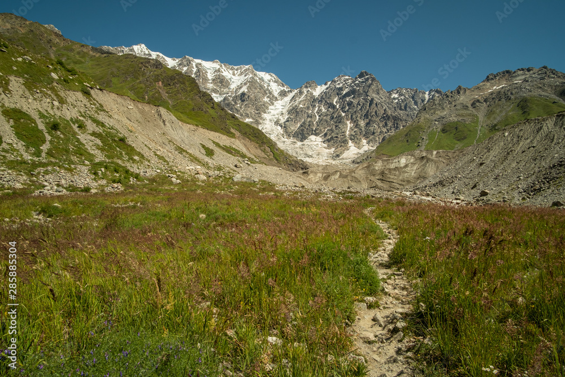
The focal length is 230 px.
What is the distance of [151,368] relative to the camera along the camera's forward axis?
2146 mm

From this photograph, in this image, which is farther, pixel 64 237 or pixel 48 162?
pixel 48 162

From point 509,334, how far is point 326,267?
2.80 meters

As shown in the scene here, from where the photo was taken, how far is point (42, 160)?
66.6 ft

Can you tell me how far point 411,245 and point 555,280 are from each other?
8.98 ft

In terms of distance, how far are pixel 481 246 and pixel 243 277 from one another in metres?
4.57

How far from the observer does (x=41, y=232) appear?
20.3 ft

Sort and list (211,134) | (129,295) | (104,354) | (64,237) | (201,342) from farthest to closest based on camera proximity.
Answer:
(211,134) > (64,237) > (129,295) > (201,342) > (104,354)

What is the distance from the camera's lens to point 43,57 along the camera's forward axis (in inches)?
1281

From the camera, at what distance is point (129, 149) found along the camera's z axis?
3062 cm

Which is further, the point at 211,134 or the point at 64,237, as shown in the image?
the point at 211,134

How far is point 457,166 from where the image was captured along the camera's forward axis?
45.0m

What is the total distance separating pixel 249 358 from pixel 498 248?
235 inches

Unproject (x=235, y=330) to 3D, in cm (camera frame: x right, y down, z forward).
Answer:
(-62, 186, 304)

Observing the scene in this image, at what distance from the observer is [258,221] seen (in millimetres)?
8555

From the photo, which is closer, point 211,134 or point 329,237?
point 329,237

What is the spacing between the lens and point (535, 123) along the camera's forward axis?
4022 centimetres

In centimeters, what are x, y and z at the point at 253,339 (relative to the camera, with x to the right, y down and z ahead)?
(-35, 184, 283)

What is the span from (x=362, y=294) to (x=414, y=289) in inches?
36.5

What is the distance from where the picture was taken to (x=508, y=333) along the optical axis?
275 cm

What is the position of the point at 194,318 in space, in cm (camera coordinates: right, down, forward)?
(-113, 167, 297)

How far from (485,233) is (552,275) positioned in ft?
3.61

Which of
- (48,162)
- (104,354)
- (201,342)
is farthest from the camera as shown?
(48,162)
